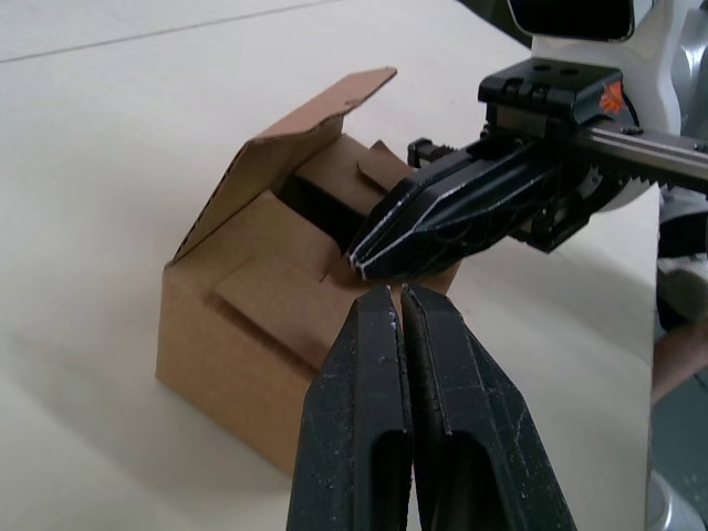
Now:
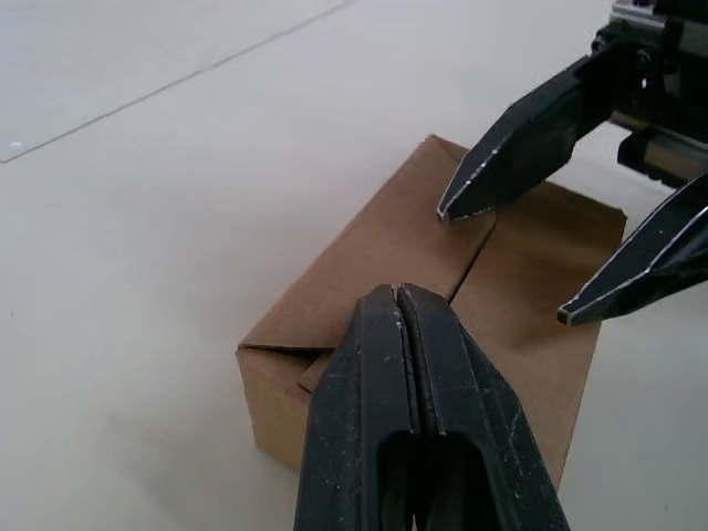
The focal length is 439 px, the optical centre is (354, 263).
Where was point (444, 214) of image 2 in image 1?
moved
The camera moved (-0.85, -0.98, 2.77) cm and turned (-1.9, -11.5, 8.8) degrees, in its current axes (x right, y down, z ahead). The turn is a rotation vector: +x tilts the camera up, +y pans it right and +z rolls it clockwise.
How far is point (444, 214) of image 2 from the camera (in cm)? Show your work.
Same point in image 1: it moved, so can't triangulate
Depth by eye: about 11.9 cm
